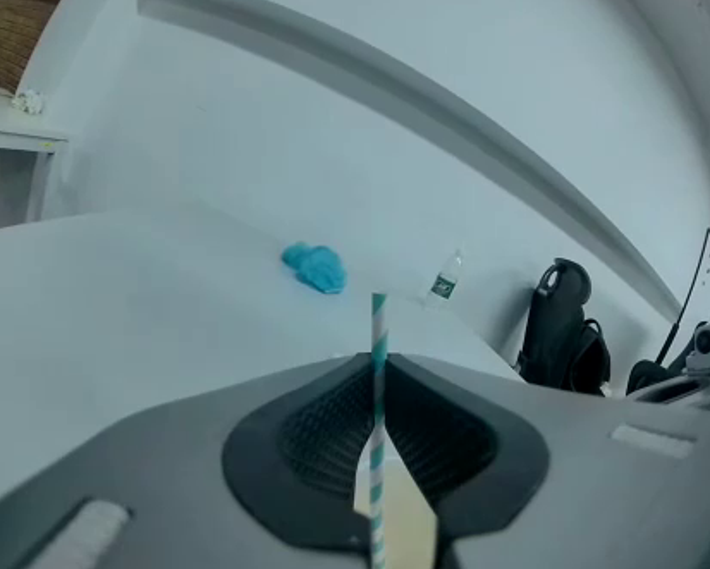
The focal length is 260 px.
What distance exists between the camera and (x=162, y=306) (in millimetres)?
291

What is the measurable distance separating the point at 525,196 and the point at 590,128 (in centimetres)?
49.5

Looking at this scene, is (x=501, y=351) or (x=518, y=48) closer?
(x=518, y=48)

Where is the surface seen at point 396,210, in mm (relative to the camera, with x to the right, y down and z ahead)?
(165, -294, 994)

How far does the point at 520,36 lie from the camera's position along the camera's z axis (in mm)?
643

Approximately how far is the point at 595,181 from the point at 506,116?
2.069 feet

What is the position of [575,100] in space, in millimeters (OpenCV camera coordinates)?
(1011, -801, 753)

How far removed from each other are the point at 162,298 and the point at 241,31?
3.548ft

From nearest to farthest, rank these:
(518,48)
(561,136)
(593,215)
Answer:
1. (518,48)
2. (561,136)
3. (593,215)

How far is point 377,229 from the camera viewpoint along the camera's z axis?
39.86 inches

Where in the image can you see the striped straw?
(375, 434)

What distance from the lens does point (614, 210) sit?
0.961m

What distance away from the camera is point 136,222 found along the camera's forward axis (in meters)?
0.420

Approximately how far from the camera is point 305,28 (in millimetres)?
658

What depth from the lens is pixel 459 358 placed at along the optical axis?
564 millimetres

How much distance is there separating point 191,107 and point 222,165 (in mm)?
277

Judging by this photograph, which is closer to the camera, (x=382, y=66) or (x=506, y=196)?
(x=382, y=66)

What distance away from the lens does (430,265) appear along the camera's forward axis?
1092 mm
